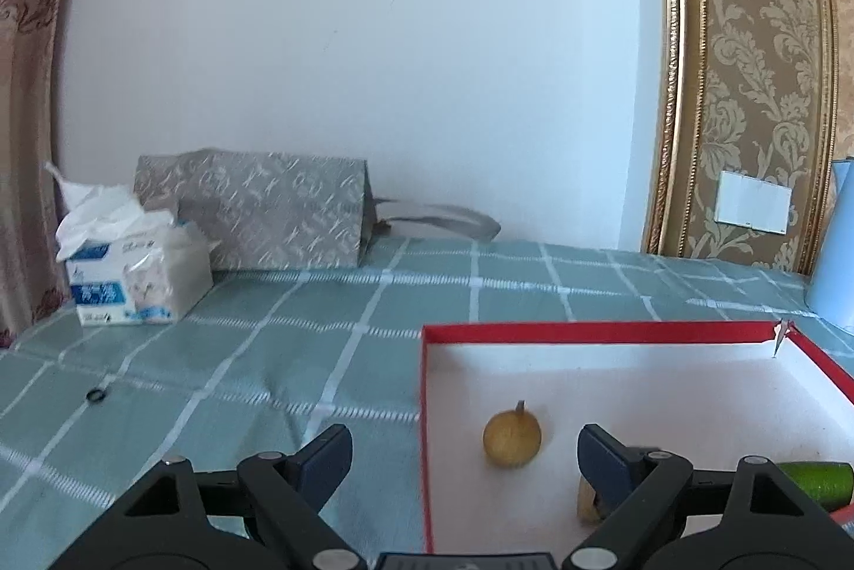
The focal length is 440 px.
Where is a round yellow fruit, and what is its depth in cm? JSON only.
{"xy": [511, 434], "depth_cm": 21.2}
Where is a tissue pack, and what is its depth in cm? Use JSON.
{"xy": [148, 277], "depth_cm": 31.0}
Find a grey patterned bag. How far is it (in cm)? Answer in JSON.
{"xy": [272, 211], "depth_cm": 42.9}
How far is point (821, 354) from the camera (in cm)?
27.4
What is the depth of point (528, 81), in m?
0.65
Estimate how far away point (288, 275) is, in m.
0.44
